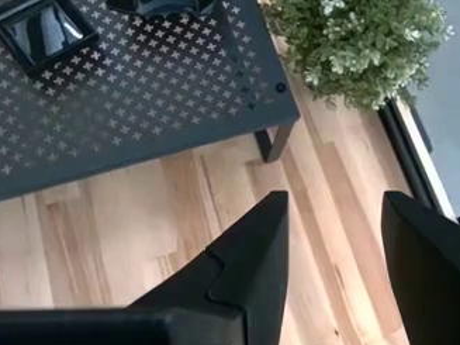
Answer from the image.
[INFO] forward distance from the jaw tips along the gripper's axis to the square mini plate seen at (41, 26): 0.278 m
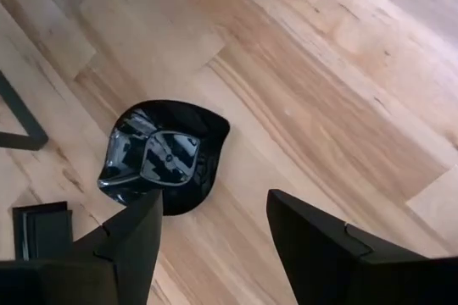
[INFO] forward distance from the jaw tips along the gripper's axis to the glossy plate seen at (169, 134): 0.094 m
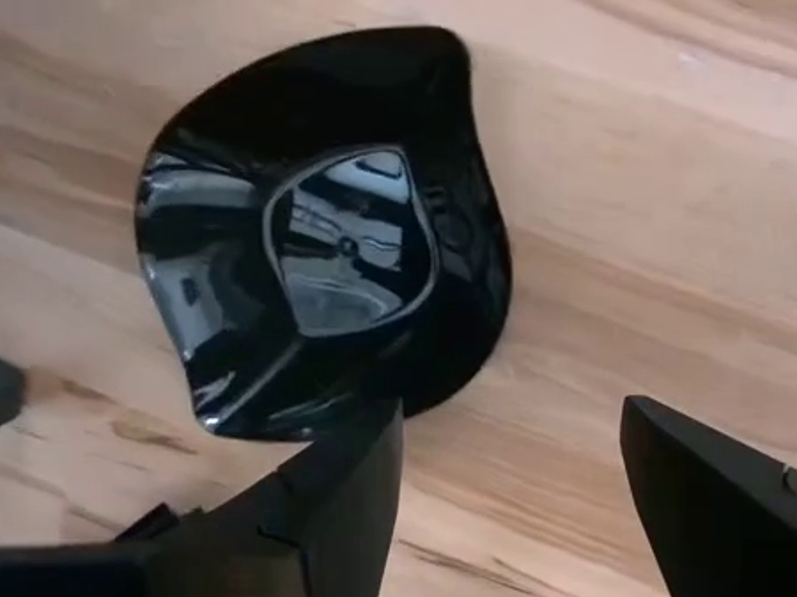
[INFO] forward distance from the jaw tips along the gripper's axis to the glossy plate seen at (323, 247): 0.043 m
